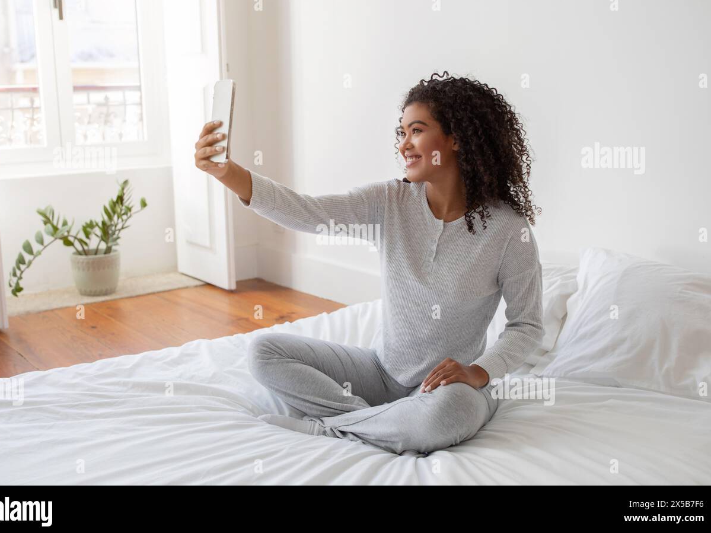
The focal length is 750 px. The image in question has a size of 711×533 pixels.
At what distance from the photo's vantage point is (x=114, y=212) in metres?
3.92

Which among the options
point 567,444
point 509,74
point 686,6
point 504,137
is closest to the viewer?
point 567,444

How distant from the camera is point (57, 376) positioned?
75.6 inches

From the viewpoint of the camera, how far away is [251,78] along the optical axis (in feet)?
13.4

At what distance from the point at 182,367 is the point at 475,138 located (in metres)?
0.99

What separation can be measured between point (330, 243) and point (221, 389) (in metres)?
1.96

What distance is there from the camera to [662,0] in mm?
2257

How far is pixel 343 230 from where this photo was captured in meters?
1.88

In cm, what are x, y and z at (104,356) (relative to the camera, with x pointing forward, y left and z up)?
(298, 99, -35)

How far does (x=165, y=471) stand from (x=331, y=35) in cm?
268

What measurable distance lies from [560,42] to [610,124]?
1.14 feet

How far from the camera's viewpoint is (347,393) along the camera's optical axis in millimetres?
1751

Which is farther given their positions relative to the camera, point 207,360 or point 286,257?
point 286,257

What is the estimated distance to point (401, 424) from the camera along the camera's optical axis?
1.54 meters

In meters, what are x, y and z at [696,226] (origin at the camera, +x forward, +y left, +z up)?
(2.25, -1.01, 0.12)

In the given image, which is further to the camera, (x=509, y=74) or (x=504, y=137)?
(x=509, y=74)

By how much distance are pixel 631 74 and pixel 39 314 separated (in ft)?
9.12

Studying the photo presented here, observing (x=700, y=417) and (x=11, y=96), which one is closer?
(x=700, y=417)

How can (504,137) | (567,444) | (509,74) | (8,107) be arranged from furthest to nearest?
1. (8,107)
2. (509,74)
3. (504,137)
4. (567,444)

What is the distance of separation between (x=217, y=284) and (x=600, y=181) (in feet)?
7.26

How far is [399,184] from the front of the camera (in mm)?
1887

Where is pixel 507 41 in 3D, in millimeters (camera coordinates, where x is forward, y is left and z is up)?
(2740, -553, 816)

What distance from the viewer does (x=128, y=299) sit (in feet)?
12.6
